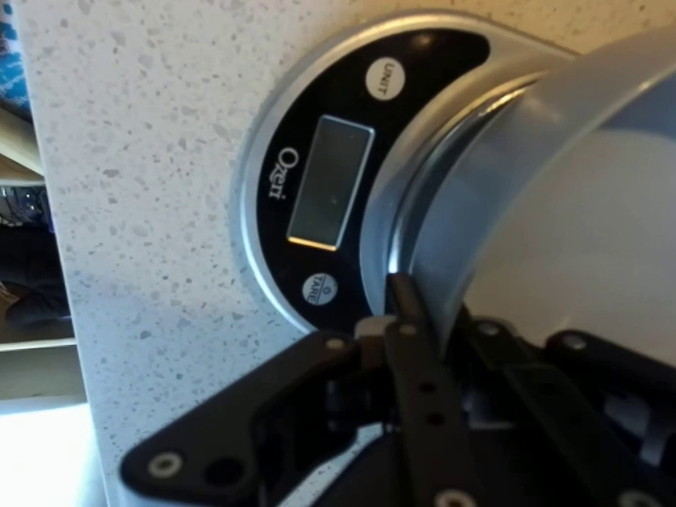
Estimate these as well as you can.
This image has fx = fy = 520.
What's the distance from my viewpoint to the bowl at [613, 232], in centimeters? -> ~19.5 centimeters
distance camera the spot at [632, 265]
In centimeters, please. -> ~20.1 centimeters
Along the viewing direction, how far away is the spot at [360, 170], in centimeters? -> ~21.1 centimeters
